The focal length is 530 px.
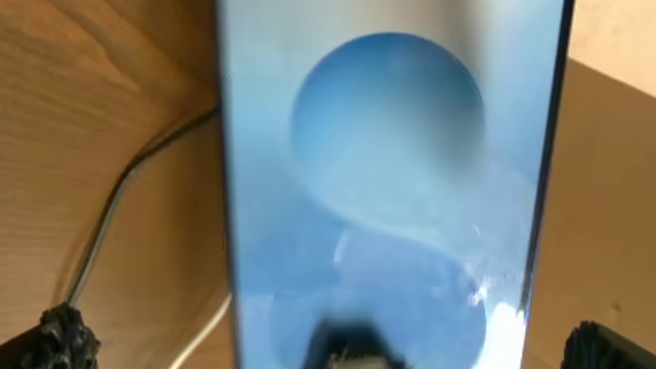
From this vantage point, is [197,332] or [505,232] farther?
[197,332]

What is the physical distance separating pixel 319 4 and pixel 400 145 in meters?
0.035

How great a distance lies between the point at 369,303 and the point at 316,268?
0.016 m

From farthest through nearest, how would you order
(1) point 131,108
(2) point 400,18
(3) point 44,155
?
(1) point 131,108
(3) point 44,155
(2) point 400,18

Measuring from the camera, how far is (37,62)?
8.15 inches

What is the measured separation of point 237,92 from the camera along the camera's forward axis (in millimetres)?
113

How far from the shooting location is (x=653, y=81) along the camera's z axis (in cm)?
72.3

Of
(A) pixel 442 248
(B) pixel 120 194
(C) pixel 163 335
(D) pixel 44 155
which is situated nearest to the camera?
(A) pixel 442 248

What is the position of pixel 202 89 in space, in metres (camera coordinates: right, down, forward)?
(-0.074, -0.056, 0.304)

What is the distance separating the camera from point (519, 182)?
0.121 metres

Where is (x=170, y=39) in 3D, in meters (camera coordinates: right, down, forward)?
(-0.079, -0.073, 0.260)

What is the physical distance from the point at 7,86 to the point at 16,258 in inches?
3.91

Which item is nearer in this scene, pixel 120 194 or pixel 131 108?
pixel 131 108

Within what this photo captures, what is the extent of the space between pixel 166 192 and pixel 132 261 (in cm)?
5.5

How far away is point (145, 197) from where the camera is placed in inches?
12.60

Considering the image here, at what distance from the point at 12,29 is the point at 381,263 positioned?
163 millimetres

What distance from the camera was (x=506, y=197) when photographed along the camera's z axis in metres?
0.122

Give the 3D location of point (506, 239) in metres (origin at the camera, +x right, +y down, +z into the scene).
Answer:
(0.043, 0.013, 0.126)

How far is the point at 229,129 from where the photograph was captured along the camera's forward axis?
11.6cm

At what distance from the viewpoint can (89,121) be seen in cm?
24.7

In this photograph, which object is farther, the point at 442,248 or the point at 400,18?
the point at 442,248

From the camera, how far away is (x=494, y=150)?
118 mm

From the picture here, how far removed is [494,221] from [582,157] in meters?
0.740
